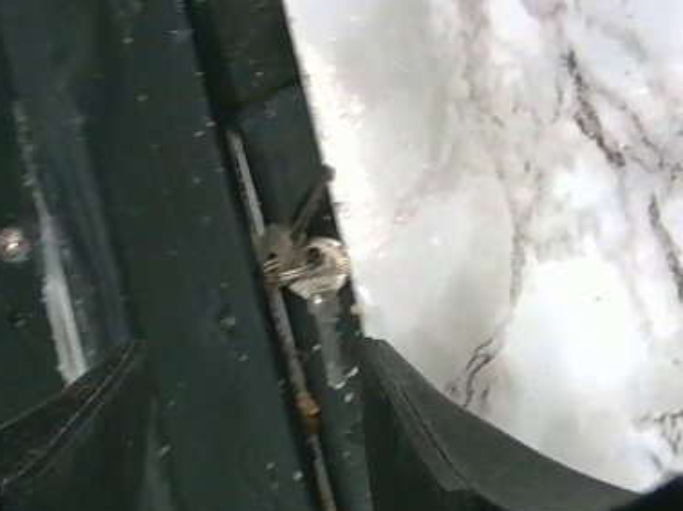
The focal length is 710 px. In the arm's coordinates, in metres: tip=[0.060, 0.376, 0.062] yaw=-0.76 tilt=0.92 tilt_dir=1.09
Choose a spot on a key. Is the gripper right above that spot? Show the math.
Key: pixel (327, 273)
Going straight down, the gripper lands at: (324, 334)
Error right in the image ≈ 0.001 m
Error up in the image ≈ 0.016 m
Image right, in the arm's axes = (cos(yaw), sin(yaw)) = (cos(-0.76), sin(-0.76)) = (0.725, -0.689)
Image up, in the arm's axes = (-sin(yaw), cos(yaw)) = (0.689, 0.725)
Move = error right * image right + error up * image up = 0.001 * (0.725, -0.689) + 0.016 * (0.689, 0.725) = (0.012, 0.011) m
Target = tip + move = (0.060, 0.376) + (0.012, 0.011) = (0.072, 0.387) m
Distance to move = sqrt(0.012^2 + 0.011^2) = 0.016 m
Lined up (within 0.02 m)? 0.016 < 0.02, so yes
